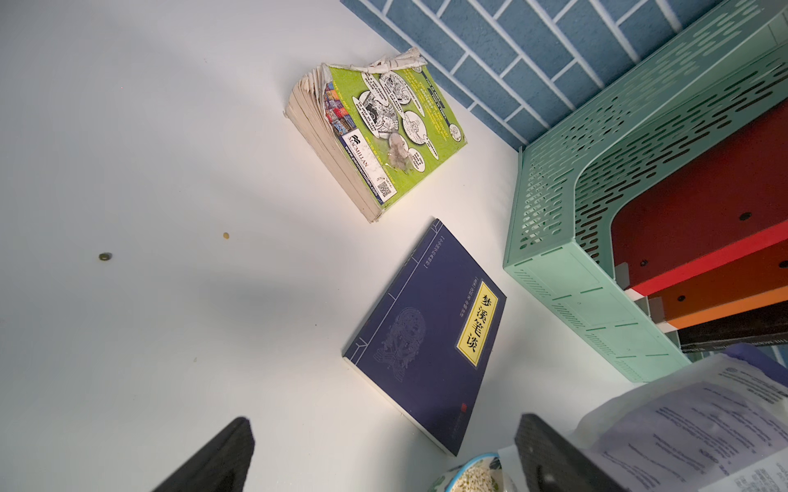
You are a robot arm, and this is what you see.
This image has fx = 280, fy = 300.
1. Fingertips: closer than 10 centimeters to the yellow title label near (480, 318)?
No
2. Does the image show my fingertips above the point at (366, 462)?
Yes
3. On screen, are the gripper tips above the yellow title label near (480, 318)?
No
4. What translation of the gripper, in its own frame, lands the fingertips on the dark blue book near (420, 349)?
3.2 centimeters right, then 9.5 centimeters down, then 13.3 centimeters forward
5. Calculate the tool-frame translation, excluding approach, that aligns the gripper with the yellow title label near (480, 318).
10.6 centimeters right, then 10.3 centimeters down
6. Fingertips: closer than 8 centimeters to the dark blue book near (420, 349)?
No
